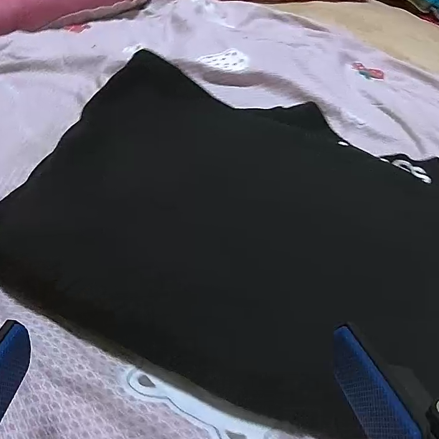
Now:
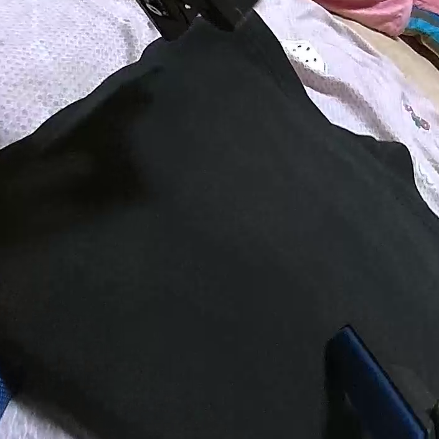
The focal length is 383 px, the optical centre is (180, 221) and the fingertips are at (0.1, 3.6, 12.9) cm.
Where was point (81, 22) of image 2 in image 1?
[50, 100]
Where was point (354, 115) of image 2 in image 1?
[277, 94]
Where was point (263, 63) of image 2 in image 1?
[171, 89]
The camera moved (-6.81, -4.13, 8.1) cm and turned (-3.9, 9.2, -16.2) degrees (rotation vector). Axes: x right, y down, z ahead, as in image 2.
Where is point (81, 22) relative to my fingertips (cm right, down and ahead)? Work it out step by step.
Same point in image 1: (50, 100)
Lens distortion: large, but it mostly cancels out here
Without the rotation = (50, 100) rotated by (3.9, -9.2, 16.2) degrees = (21, 18)
Disparity in x = 21 - 81 = -60 px
Pixels from centre = 21 - 180 = -159 px
Depth = (focal length * move right - pixels from centre * move ahead) / disparity = (383 * (-6.81) - (-159) * 8.1) / (-60) = (-2608.23 - (-1287.9)) / (-60) = -1320.33 / (-60) = 22.0 cm
Right of the camera ~ -6.5 cm
Down from the camera ~ -13.0 cm
Offset = (right, down, depth) - fingertips = (-6.5, -13.0, 22.0) - (0.1, 3.6, 12.9) = (-6.6, -16.6, 9.1) cm
If I closed now, would that point be between the fingertips? no
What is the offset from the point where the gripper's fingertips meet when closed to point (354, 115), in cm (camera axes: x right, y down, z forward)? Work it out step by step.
Same point in image 1: (277, 94)
Lens distortion: too large to triangulate
Depth ~ 27.7 cm
Right of the camera ~ 13.9 cm
Down from the camera ~ -8.5 cm
Offset = (right, down, depth) - fingertips = (13.9, -8.5, 27.7) - (0.1, 3.6, 12.9) = (13.8, -12.1, 14.8) cm
If I closed now, would that point be between the fingertips? no
